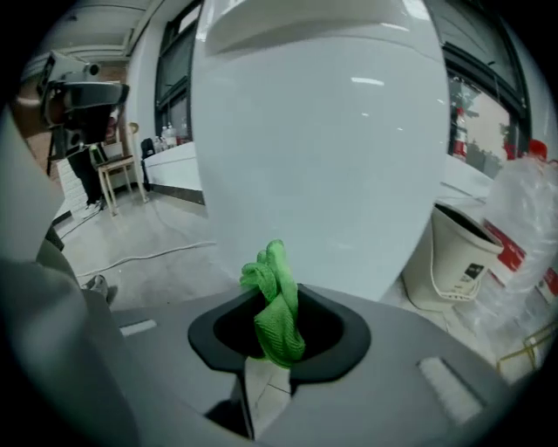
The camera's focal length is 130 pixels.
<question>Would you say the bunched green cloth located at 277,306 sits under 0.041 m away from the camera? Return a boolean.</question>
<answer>false</answer>
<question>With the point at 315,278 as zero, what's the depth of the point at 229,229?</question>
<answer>From the camera, the point at 229,229 is more distant than the point at 315,278 by 0.027 m.</answer>
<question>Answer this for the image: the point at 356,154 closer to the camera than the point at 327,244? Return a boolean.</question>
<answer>true</answer>
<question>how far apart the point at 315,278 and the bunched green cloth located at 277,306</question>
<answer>The Euclidean distance from the point at 315,278 to the bunched green cloth located at 277,306 measures 0.102 m.</answer>
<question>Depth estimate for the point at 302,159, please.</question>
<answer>The point at 302,159 lies at roughly 0.114 m from the camera.</answer>
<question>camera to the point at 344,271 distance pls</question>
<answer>The point at 344,271 appears at a camera distance of 0.147 m.</answer>
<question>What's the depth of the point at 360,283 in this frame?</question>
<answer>The z-distance from the camera to the point at 360,283 is 0.145 m.</answer>
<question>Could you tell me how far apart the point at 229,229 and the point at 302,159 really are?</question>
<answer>The real-world distance between the point at 229,229 and the point at 302,159 is approximately 0.147 m.</answer>
